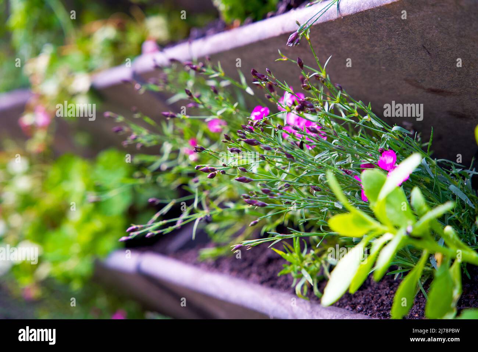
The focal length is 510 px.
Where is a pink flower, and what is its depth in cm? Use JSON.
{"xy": [301, 125], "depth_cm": 43.2}
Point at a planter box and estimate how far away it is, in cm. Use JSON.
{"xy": [202, 290], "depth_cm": 56.0}
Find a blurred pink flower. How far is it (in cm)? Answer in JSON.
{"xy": [390, 163], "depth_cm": 37.3}
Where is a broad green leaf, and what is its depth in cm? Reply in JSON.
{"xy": [407, 290], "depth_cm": 30.0}
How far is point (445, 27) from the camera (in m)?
0.378
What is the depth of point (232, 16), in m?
0.583
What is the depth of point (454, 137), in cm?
46.6
